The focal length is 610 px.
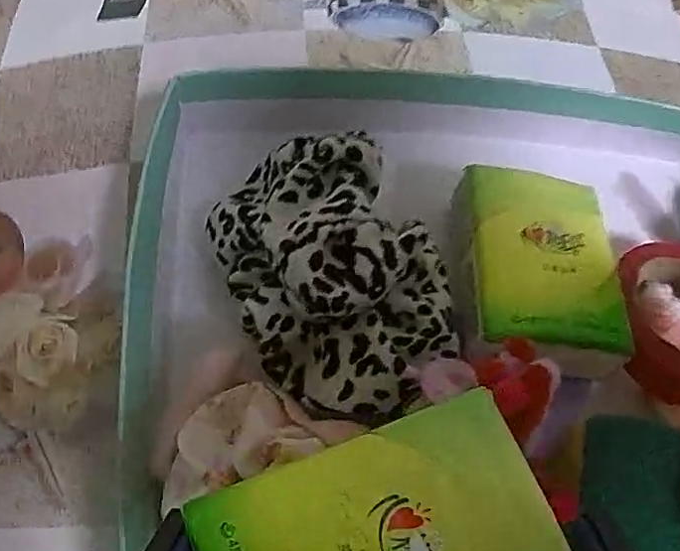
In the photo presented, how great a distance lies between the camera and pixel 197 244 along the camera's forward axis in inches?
7.52

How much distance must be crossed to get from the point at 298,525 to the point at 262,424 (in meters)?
0.044

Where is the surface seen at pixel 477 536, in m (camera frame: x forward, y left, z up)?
(0.096, -0.024, -0.045)

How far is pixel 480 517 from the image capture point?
0.321 feet

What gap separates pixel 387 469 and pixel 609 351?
86 millimetres

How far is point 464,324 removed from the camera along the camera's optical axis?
0.164 meters

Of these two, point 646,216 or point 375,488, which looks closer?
point 375,488

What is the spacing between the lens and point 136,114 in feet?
0.707

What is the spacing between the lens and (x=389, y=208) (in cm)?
20.2

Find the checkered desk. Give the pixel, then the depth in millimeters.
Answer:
(8, 115), 213 millimeters

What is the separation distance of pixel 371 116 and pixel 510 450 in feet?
0.444

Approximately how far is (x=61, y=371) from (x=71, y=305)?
22 mm

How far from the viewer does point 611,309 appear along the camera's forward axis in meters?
0.161

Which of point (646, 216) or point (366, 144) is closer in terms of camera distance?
point (366, 144)

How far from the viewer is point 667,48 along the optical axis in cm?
25.8

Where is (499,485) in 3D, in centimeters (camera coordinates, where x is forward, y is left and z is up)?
(10.1, -2.8, -3.7)

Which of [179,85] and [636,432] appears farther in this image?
[179,85]

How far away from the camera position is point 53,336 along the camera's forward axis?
18.0 centimetres
